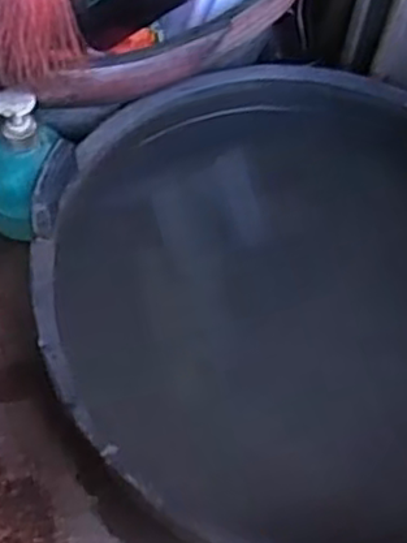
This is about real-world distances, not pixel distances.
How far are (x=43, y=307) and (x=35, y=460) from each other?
0.137m

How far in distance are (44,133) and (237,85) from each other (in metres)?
0.191

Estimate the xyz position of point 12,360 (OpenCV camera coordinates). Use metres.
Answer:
(-0.170, 0.078, 0.745)

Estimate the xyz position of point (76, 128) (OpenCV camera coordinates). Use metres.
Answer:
(-0.119, -0.134, 0.768)

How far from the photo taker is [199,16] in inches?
30.98

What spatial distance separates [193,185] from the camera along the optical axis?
1.006 meters

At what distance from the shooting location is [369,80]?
0.802m

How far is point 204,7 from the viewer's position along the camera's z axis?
0.779 m

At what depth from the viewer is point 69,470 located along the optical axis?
27.52 inches

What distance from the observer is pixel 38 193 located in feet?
2.138

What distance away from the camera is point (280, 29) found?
3.014ft

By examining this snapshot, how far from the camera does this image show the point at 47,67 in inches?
24.82

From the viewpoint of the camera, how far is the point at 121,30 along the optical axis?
755mm

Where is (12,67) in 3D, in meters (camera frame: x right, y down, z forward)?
(-0.147, -0.157, 0.623)
